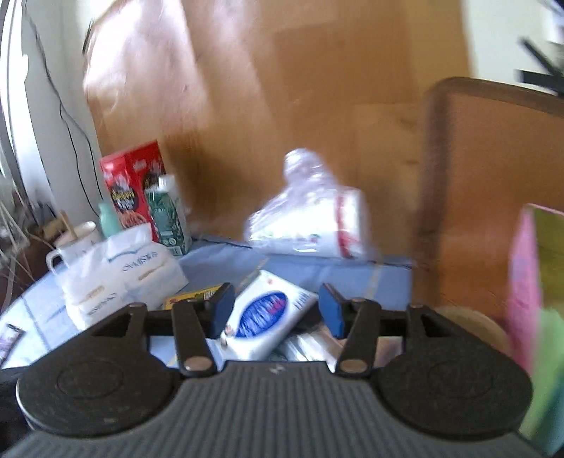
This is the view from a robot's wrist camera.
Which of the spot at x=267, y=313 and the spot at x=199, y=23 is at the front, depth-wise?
spot at x=267, y=313

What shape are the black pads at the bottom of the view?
round discs

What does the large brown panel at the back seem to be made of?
cardboard

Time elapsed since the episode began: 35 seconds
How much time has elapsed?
35 seconds

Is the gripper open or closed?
open

